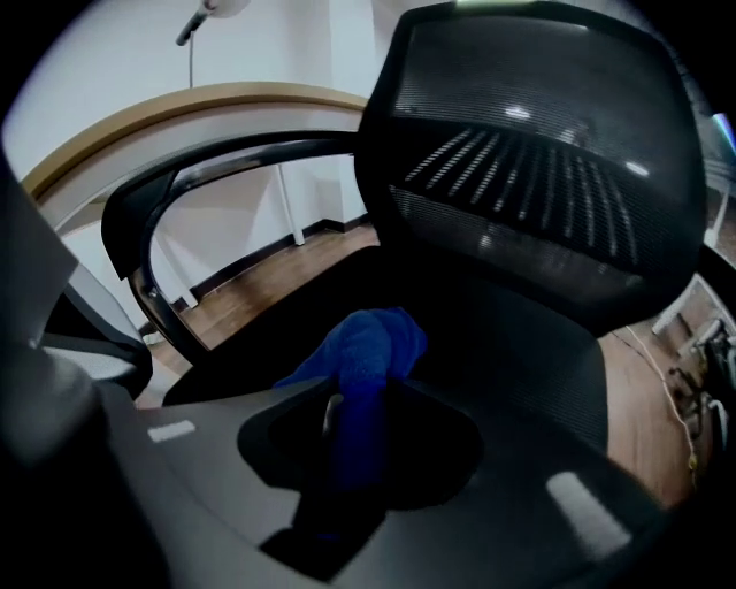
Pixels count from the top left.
What is the depth value of the blue cloth at (366, 343) in metres?
0.10 metres
Relative to the camera, is the chair seat at (516, 345) farther off than pixel (300, 232)? (Y/N)
N
Checking: how far is pixel (349, 230) from my camera right now in metres?
1.57 metres
From the camera's point of view, which is nearer: pixel (283, 215) or pixel (248, 169)?
pixel (248, 169)
Which one's nearer, pixel (335, 165) or pixel (299, 241)?
pixel (335, 165)
Find the depth of pixel (292, 262). [metres]
1.21 metres
